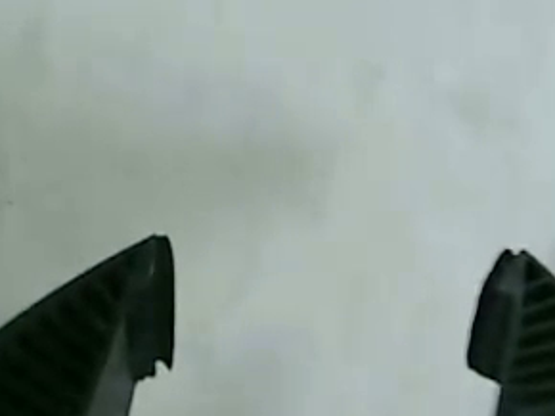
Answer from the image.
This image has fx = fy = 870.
**What's the z-distance of pixel <190, 165> from the camera?
1) 17.1 cm 2) 9.0 cm 3) 32.4 cm 4) 61.4 cm**
1)

**Compared to pixel <113, 332>, how much farther from the lens is pixel <397, 278>?
1) 6.6 cm 2) 4.1 cm**
1)

**depth from camera for pixel <293, 140>
1) 10.2 cm 2) 29.5 cm 3) 17.4 cm 4) 50.0 cm**
3)

**What's the camera's distance to pixel <408, 94>?
1) 9.3 cm 2) 17.7 cm 3) 33.7 cm 4) 64.4 cm**
2)

**Is pixel <356, 110> nearer the camera than pixel <119, 275>, or is it the reverse?
1) pixel <119, 275> 2) pixel <356, 110>**
1)

**I need the actual distance from pixel <397, 278> to pixel <293, 140>, not the on-screen one.
1) 2.0 cm 2) 3.4 cm**
2)

